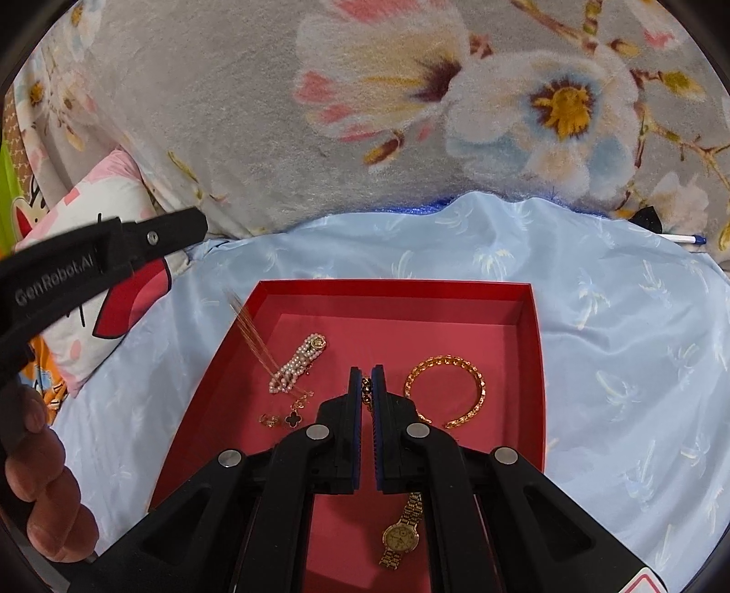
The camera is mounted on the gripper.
[request] Work out whether the surface at (333, 505) or the surface at (531, 112) is the more distant one.
A) the surface at (333, 505) B) the surface at (531, 112)
[reply] B) the surface at (531, 112)
[request] Work out whether the surface at (319, 188) or the surface at (510, 102) is the more distant one.
A) the surface at (510, 102) B) the surface at (319, 188)
[reply] B) the surface at (319, 188)
[request] Work out whether the surface at (591, 316) or the surface at (267, 163) is the more distant one.
A) the surface at (591, 316) B) the surface at (267, 163)
[reply] B) the surface at (267, 163)
[request] please estimate depth for the surface at (291, 351)
A) 7.6 centimeters B) 14.0 centimeters C) 25.8 centimeters
[reply] C) 25.8 centimeters
